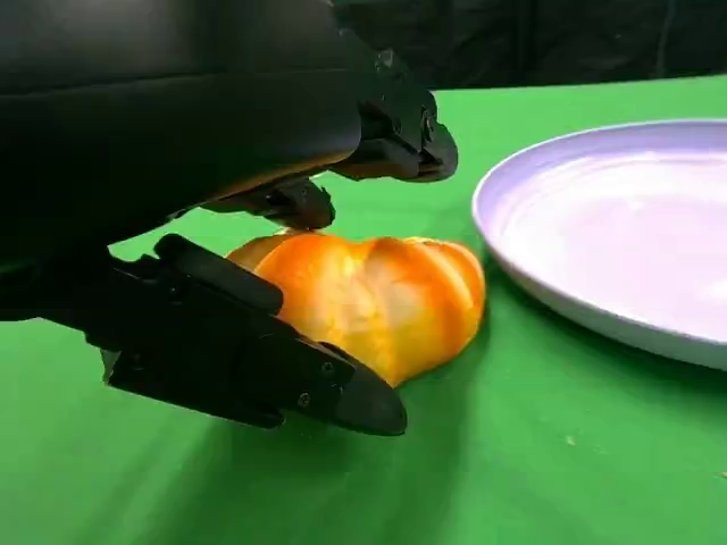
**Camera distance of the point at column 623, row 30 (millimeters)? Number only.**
780

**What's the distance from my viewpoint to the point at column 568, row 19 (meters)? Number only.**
0.800

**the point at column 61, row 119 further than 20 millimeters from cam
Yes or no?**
Yes.

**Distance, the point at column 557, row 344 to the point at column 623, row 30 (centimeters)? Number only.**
85.6

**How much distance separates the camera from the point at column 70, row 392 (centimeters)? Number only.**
18.4

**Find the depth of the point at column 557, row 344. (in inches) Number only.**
6.4

